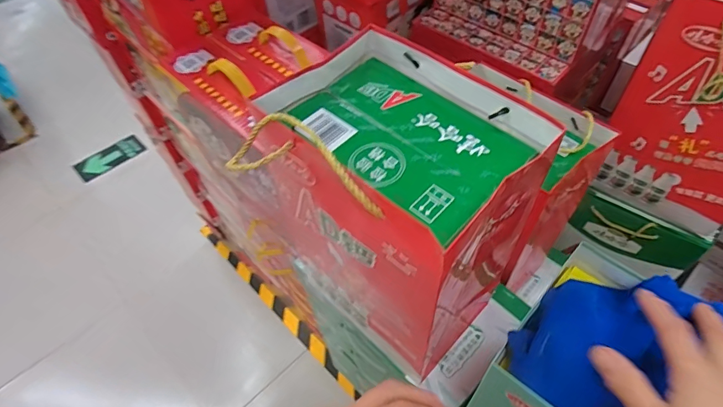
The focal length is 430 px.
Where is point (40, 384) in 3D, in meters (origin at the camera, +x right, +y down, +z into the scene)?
(-1.013, 0.571, 1.406)

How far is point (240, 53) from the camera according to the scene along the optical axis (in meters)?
0.64

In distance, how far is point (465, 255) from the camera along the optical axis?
1.263 ft

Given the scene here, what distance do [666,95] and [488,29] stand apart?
0.28 meters

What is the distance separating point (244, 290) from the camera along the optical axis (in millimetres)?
1640

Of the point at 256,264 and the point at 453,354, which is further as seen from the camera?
the point at 256,264

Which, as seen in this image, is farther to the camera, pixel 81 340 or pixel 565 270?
pixel 81 340

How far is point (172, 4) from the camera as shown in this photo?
0.63m

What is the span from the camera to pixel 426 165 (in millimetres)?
375

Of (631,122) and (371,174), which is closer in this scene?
(371,174)

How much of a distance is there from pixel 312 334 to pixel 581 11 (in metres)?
1.16

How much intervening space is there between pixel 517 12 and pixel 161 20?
52.7 cm

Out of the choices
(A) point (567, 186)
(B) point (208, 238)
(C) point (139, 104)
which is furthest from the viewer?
(B) point (208, 238)

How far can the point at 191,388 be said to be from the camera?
5.338 ft

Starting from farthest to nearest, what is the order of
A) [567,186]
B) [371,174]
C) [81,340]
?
[81,340] → [567,186] → [371,174]

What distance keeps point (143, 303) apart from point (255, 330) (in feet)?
1.35

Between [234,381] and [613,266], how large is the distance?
63.16 inches

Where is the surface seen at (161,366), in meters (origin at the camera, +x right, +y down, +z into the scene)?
(-0.720, 0.588, 1.583)

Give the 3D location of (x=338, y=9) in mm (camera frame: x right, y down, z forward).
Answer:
(-39, -329, 735)

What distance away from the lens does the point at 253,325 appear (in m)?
1.68

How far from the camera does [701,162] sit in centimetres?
63.5

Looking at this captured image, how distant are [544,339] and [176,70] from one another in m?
0.59

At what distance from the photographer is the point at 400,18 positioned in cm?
74.2
